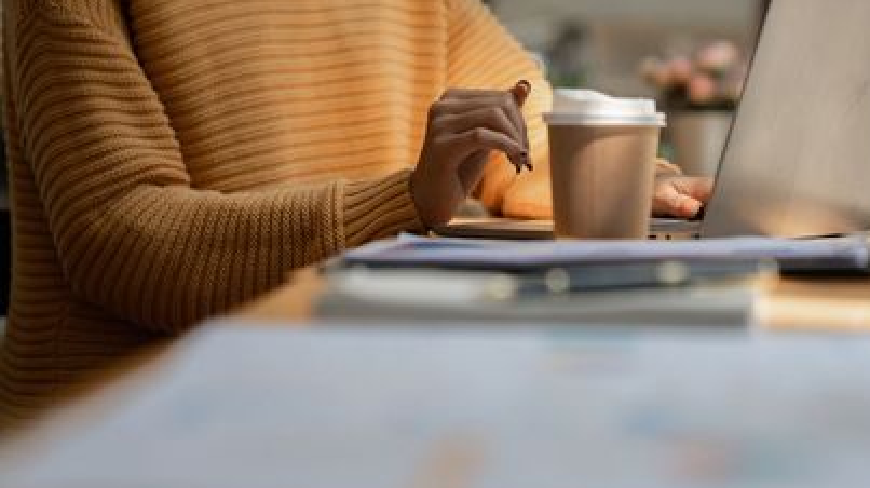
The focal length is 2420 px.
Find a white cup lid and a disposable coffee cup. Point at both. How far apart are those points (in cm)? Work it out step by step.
White cup lid: at (601, 109), depth ≈ 175.7 cm
Disposable coffee cup: at (603, 163), depth ≈ 175.1 cm
Offset in the image plane ≈ 3.9 cm
Depth offset = 175.7 − 175.1 = 0.6 cm
Distance = √(offset in the image plane² + depth offset²) = √(3.9² + 0.6²) = 3.9 cm
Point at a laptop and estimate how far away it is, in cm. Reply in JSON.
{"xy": [814, 102], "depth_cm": 178.0}
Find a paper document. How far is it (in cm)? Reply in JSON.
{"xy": [620, 253], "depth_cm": 149.5}
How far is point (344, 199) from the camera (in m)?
1.878
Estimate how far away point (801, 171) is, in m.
1.803
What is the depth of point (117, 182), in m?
1.948
